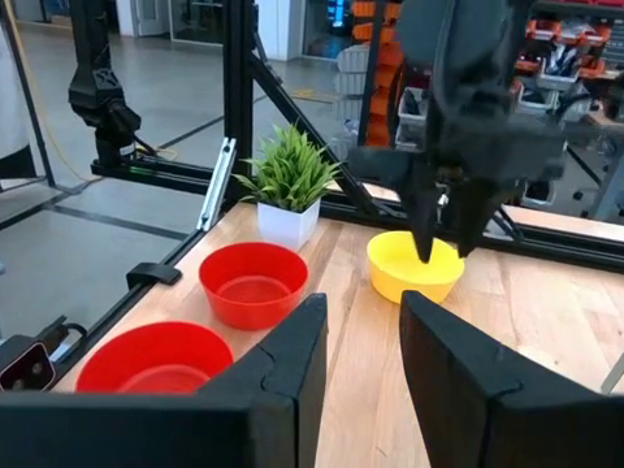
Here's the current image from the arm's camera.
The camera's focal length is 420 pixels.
Q: Less than 10 ft from the camera: is that where the point at x=363, y=60 is?
A: Yes.
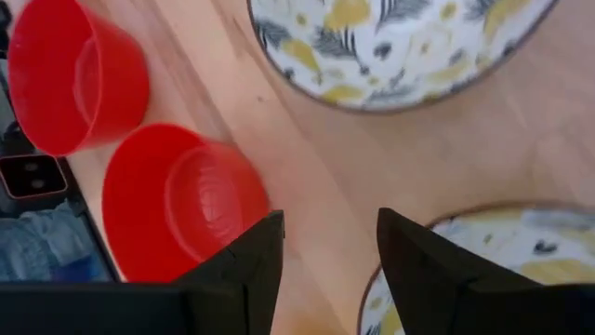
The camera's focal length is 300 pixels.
Q: Less than 1.6 ft from the camera: is that where the point at x=122, y=83 is?
A: Yes.
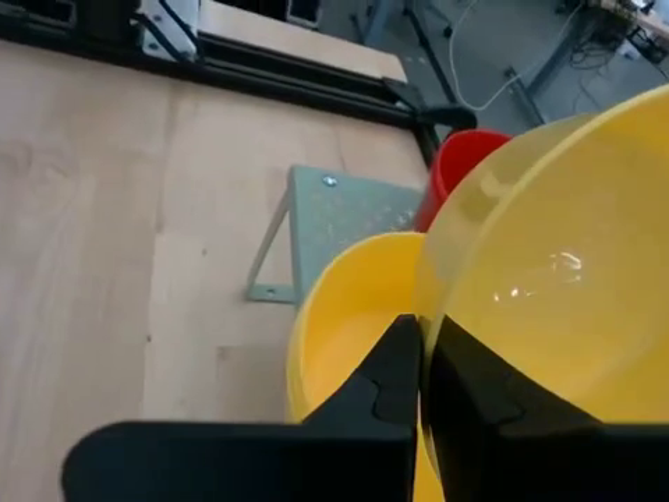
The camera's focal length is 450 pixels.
Q: Less than 0.09 ft from the camera: is that where the point at x=508, y=396 is?
A: No.
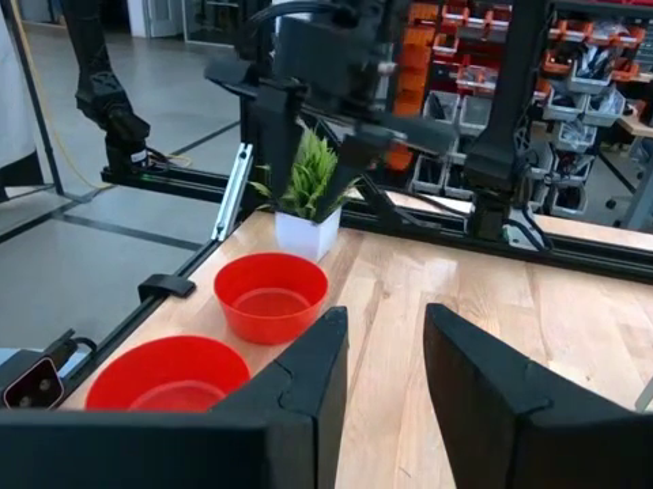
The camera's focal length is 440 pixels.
Q: Less than 6 ft from the camera: is that where the point at x=60, y=175 is?
A: No.
